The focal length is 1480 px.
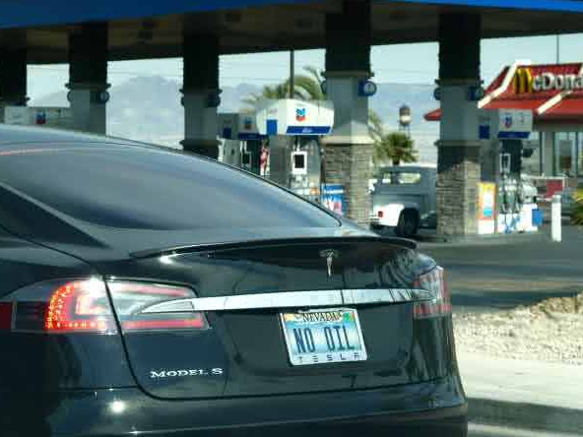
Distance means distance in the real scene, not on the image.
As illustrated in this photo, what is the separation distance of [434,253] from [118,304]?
2602 cm

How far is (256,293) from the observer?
16.2 ft

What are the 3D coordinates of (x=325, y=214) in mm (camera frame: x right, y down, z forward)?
(142, -18, 6184)

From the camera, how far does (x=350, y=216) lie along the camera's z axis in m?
33.8

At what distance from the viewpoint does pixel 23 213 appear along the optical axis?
5.15m

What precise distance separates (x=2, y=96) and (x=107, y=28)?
9.57 metres

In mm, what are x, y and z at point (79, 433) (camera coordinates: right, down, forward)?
(-664, 674, 4624)

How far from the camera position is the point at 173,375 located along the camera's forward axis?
4771 millimetres

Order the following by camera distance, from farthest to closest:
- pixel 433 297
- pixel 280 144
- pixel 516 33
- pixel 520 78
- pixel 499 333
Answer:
1. pixel 520 78
2. pixel 516 33
3. pixel 280 144
4. pixel 499 333
5. pixel 433 297

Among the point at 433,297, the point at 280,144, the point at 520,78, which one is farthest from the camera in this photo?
the point at 520,78

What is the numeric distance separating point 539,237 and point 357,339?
3271 centimetres

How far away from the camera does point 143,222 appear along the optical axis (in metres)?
5.22

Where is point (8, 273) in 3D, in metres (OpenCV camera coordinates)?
(-0.93, 0.18, 4.87)

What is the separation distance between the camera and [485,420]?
9407 millimetres

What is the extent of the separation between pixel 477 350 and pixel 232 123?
80.6ft

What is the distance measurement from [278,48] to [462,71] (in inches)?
484

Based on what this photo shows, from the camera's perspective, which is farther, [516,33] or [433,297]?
[516,33]

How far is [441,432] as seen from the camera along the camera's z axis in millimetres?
5363

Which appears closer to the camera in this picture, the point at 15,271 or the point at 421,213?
the point at 15,271

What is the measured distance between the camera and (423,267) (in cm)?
562

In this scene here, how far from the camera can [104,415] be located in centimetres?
465

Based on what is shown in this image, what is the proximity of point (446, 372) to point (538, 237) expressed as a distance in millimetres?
32243

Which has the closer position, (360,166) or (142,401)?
(142,401)
